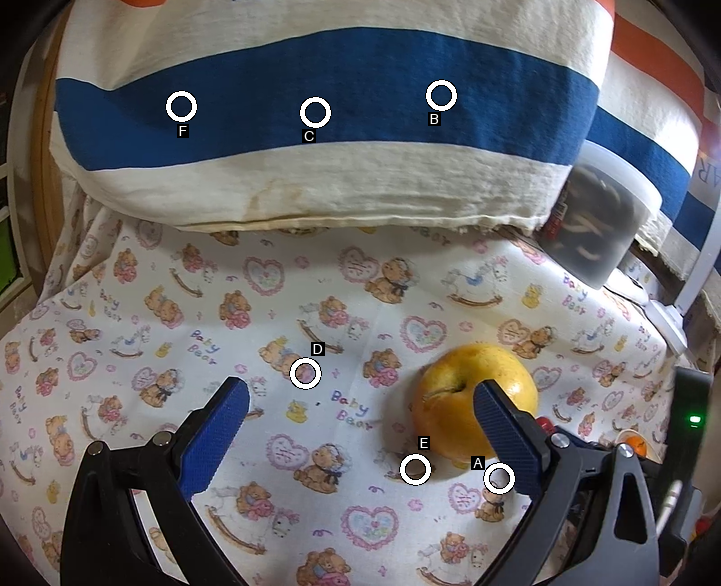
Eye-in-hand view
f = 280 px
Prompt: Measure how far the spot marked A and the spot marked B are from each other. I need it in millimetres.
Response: They're about 265 mm apart.

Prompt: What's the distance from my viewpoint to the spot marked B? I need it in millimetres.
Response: Close to 102 mm.

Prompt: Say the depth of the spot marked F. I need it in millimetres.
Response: 98 mm from the camera.

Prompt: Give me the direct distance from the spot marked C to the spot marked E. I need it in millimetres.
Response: Approximately 228 mm.

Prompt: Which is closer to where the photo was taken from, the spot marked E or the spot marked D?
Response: The closer one is the spot marked E.

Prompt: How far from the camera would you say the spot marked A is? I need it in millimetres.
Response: Estimated at 171 mm.

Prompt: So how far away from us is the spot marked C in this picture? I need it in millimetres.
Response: Its depth is about 109 mm.

